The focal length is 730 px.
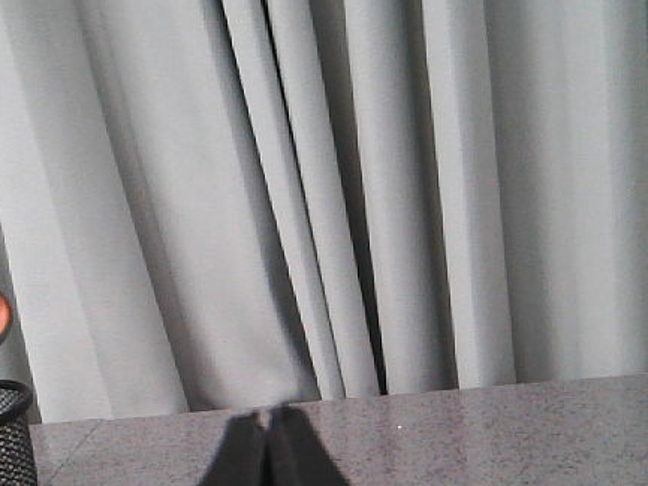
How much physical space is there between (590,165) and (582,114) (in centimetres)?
3.9

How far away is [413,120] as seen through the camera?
599mm

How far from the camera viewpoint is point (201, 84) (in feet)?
1.94

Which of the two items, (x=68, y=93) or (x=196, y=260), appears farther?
(x=196, y=260)

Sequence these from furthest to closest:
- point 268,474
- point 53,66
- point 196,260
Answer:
point 196,260 > point 53,66 > point 268,474

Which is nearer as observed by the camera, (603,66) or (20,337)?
(603,66)

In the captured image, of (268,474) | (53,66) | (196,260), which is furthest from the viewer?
(196,260)

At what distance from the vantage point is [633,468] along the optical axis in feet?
1.47

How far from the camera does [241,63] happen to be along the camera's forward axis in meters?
0.58

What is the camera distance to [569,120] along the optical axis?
0.59 meters

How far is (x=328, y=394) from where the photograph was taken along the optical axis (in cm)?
61.5

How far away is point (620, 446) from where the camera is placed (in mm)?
479

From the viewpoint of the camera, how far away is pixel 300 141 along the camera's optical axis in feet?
1.93

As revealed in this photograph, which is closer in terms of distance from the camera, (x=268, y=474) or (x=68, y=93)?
(x=268, y=474)

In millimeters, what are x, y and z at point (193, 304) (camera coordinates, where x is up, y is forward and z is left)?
(-54, 638, 115)

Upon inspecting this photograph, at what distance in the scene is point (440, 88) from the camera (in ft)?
1.89

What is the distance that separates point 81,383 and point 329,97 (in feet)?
1.04

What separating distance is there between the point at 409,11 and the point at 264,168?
167 millimetres

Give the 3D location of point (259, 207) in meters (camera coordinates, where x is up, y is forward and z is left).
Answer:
(0.030, 0.613, 0.054)

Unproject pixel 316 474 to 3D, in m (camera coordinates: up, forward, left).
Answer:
(-0.028, 0.089, 0.001)

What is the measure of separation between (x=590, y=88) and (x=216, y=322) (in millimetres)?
353

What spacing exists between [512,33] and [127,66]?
1.025 feet

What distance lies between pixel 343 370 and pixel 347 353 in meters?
0.01
